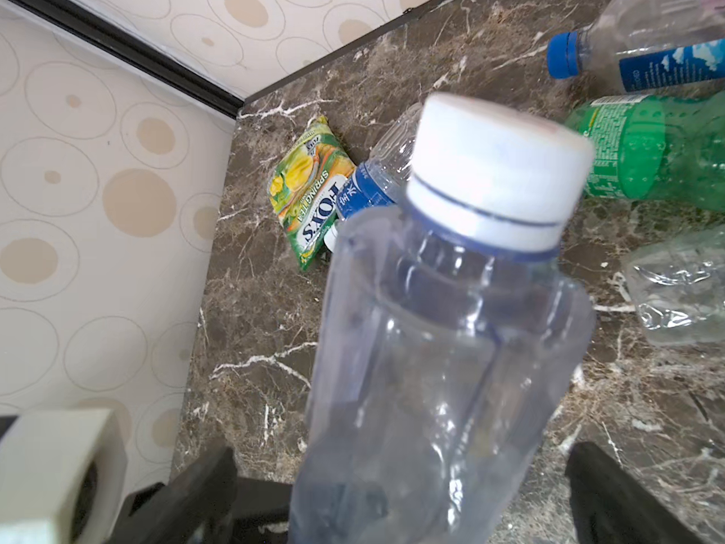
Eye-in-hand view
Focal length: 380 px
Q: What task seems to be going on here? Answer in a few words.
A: Picking up plastic bottles
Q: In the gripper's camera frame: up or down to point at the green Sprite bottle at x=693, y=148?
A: up
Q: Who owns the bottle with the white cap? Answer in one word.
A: Unknown
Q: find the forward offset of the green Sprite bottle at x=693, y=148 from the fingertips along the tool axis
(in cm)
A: 14.1
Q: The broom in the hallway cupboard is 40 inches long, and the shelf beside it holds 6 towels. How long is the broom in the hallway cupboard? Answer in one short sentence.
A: The broom is 40 inches long.
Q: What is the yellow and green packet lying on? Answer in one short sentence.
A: It is lying on a dark, marble-patterned surface.
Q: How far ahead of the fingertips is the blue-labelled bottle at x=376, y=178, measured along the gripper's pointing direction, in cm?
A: 27.8
